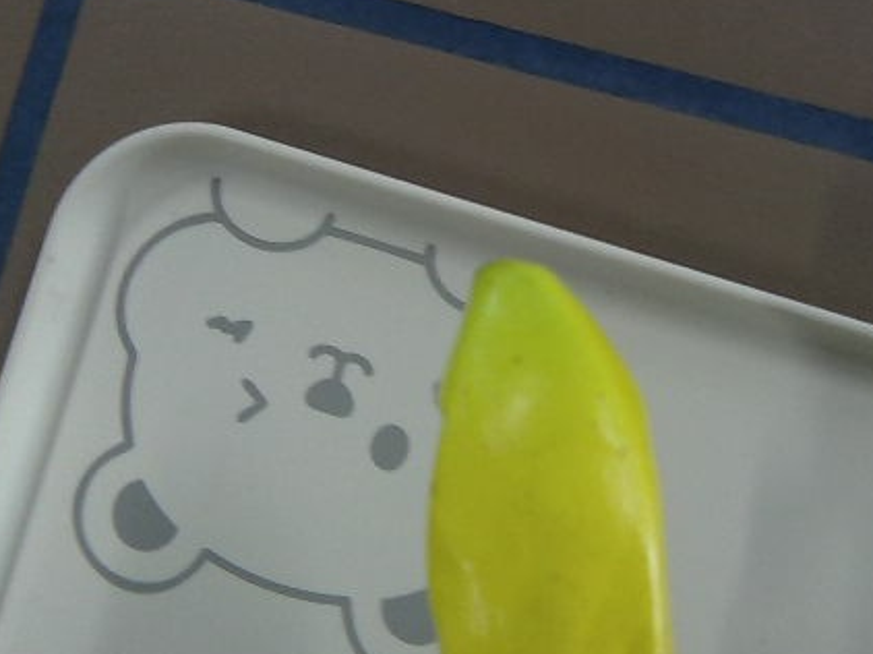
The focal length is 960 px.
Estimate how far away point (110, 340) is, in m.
0.234
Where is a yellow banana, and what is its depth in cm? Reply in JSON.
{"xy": [549, 528], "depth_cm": 13.3}
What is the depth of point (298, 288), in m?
0.232
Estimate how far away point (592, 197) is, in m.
0.232
